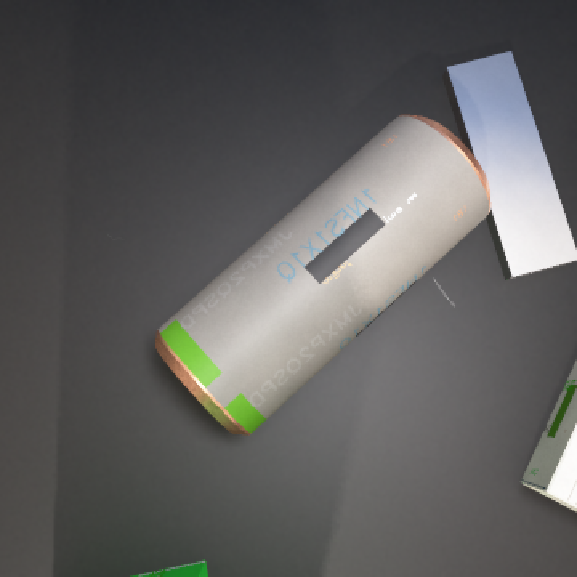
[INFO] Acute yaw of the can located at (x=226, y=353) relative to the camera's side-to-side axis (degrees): 42°
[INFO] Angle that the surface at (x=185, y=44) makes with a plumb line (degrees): 90°
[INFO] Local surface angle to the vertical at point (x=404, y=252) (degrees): 53°
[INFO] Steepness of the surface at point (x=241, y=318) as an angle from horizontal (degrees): 13°
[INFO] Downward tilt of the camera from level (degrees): 82°
